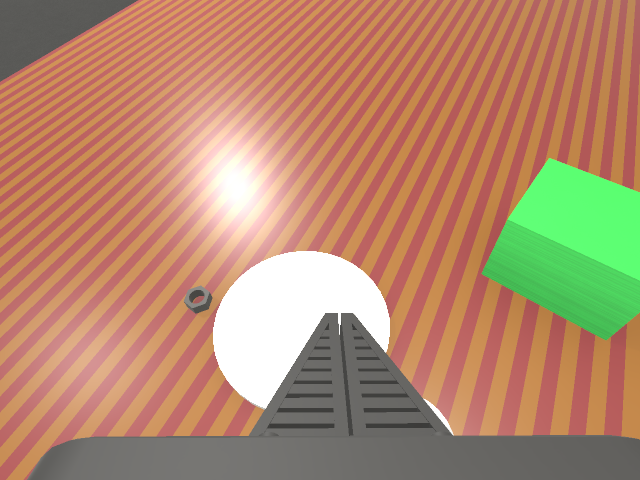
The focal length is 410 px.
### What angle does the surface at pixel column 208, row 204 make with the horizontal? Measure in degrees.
0

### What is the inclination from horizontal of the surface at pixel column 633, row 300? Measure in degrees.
90

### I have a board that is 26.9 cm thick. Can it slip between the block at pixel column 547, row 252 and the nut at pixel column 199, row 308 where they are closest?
nope

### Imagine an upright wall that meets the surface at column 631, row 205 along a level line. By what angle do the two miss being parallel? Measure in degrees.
90

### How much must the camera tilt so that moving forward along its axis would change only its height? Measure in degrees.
38

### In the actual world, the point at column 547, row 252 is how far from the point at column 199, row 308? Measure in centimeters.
18.2

